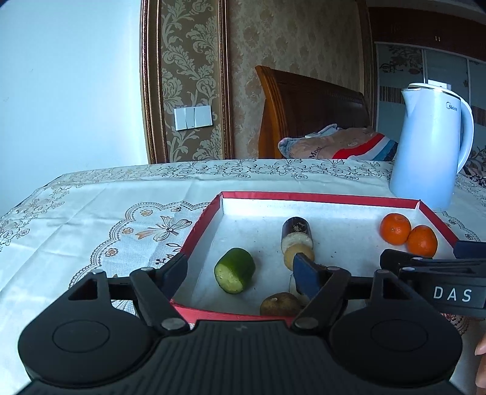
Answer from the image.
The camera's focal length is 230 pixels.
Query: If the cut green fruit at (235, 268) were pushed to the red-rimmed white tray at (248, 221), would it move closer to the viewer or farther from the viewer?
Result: farther
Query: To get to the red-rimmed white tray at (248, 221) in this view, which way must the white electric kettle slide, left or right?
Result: left
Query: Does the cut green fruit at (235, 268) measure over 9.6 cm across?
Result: nope
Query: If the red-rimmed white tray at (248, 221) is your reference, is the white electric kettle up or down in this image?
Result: up
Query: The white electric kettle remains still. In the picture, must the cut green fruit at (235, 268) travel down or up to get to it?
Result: up
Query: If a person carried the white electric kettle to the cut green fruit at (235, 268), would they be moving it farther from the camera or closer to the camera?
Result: closer
